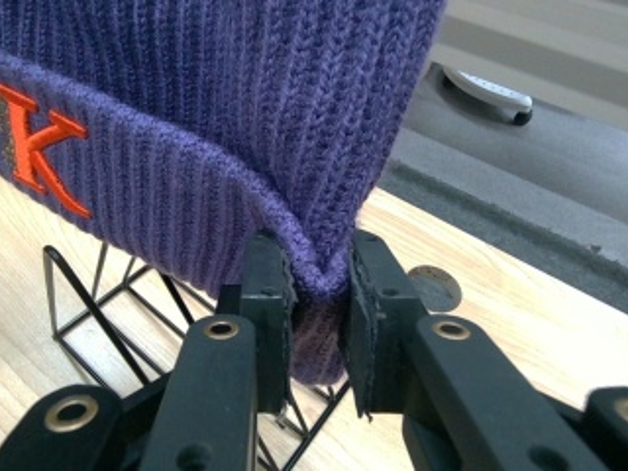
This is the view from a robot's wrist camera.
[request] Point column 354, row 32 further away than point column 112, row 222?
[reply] no
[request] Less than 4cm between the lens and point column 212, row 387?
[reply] no
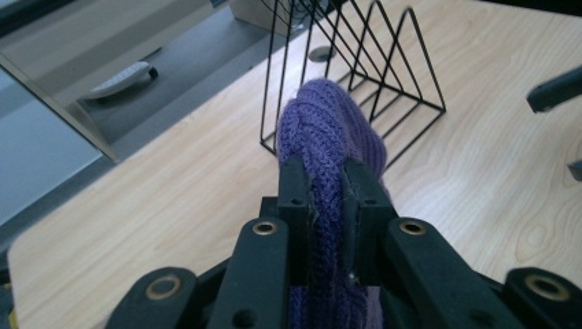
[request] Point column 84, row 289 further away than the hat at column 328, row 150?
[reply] yes
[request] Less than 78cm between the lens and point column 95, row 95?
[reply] no
